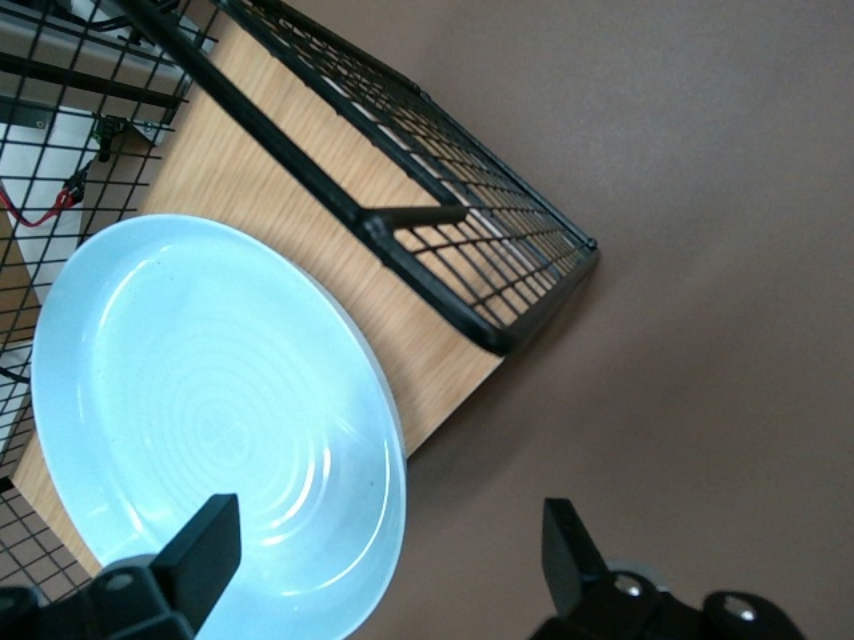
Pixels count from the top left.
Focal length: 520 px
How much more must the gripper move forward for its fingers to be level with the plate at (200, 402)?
Around 62 millimeters
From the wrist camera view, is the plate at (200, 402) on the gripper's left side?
Yes
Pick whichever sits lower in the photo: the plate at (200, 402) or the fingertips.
The fingertips
